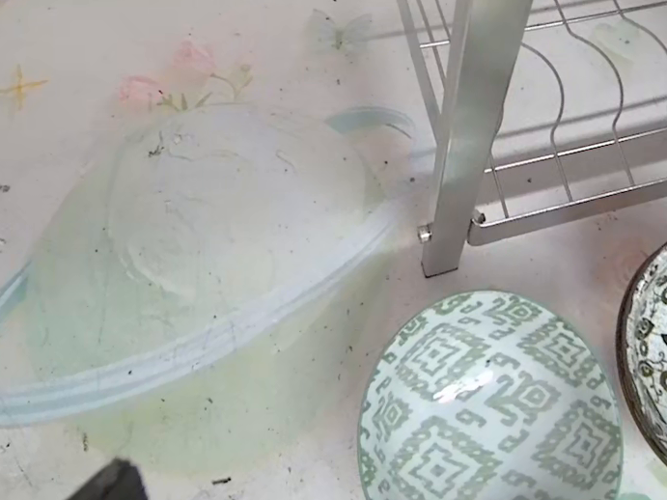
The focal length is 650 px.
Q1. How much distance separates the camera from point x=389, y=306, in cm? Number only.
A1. 37.5

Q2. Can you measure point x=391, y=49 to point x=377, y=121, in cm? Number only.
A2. 5.1

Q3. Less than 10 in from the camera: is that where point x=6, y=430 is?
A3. no

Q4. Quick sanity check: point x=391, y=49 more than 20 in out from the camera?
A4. no

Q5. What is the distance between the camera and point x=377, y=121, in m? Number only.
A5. 0.409

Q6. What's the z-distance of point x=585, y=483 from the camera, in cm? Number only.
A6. 30.4

